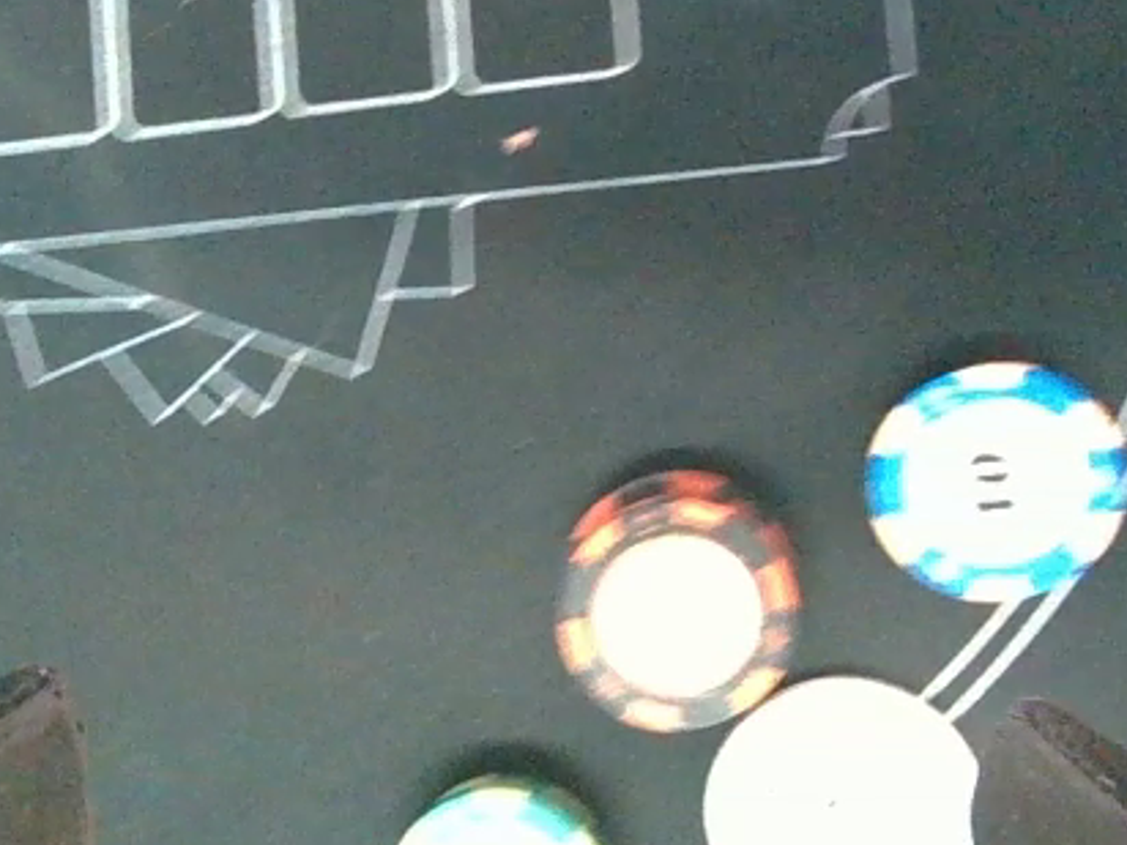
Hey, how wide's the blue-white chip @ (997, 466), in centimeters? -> about 4.2 cm
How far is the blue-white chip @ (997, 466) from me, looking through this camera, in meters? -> about 0.182 m
